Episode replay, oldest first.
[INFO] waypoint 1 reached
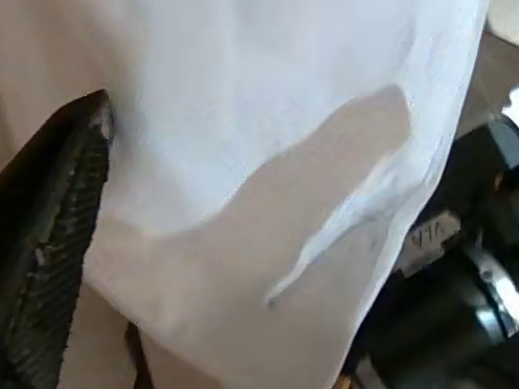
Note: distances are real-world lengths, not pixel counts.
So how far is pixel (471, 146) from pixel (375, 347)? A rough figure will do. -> 201 millimeters.
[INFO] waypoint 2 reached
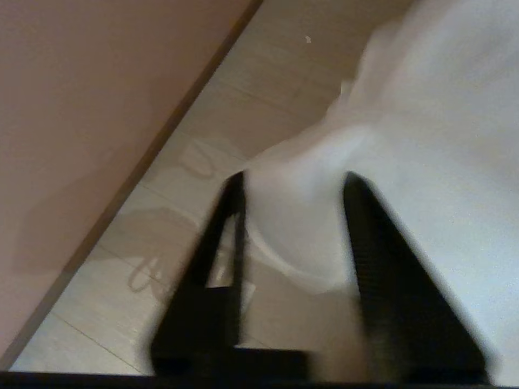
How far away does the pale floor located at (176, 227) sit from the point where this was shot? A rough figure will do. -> 928 millimeters.
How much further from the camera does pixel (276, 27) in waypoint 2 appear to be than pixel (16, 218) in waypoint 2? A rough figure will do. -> 411 millimeters.
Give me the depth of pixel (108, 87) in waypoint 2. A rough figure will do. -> 733 millimeters.
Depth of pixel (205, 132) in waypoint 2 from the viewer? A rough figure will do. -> 1004 millimeters.
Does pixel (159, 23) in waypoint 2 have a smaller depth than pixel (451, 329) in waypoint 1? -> Nope.
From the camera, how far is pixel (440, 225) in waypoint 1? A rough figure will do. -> 576 millimeters.
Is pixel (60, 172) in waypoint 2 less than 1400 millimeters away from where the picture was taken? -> Yep.
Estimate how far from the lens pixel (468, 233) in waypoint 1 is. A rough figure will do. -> 632 millimeters.
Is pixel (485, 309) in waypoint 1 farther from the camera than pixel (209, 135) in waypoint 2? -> Nope.
